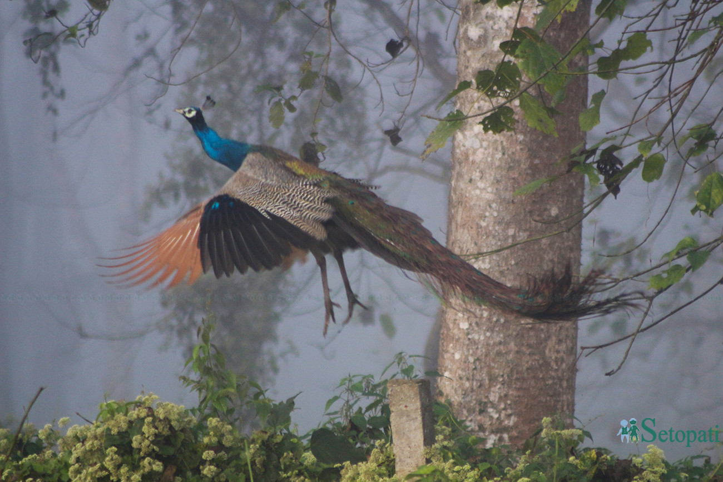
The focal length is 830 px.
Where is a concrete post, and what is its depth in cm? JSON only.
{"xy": [411, 423], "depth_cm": 223.2}
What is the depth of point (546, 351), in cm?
309.2
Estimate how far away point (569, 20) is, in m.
3.11
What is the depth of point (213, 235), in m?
2.87
